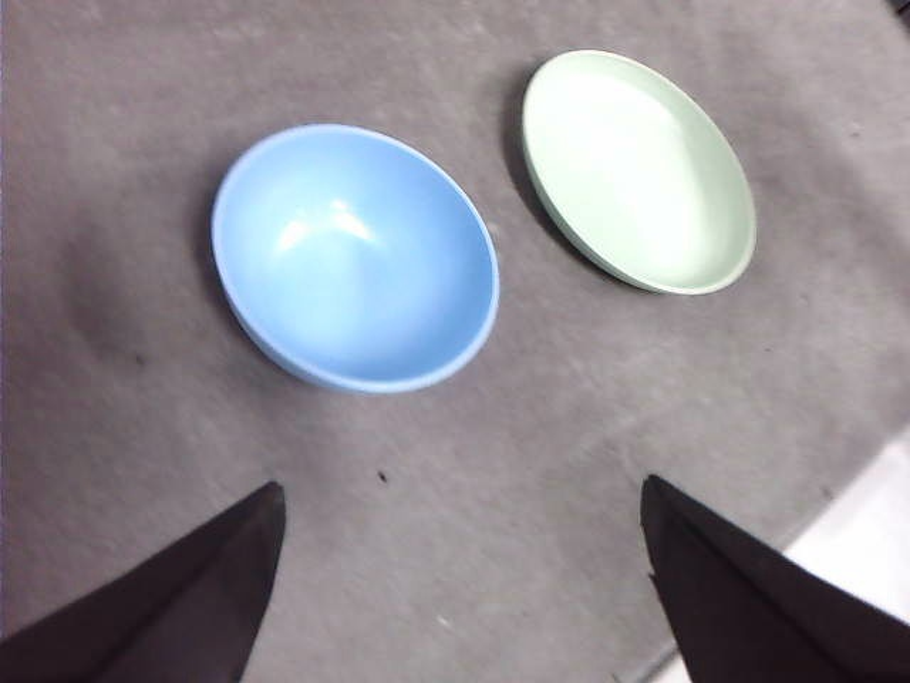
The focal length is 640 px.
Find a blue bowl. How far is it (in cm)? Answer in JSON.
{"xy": [356, 256], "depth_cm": 35.3}
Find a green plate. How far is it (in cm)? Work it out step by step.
Position in the image: (640, 178)
Edges: (535, 74), (737, 275)
Apparent span = sqrt((737 - 535)^2 + (275 - 74)^2) = 285 px
Real span ≈ 20.1 cm
Depth = focal length * real span / apparent span = 640 * 20.1 / 285 = 45.1 cm
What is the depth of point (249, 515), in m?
0.105
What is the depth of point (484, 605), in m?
0.321
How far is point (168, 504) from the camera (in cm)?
27.9
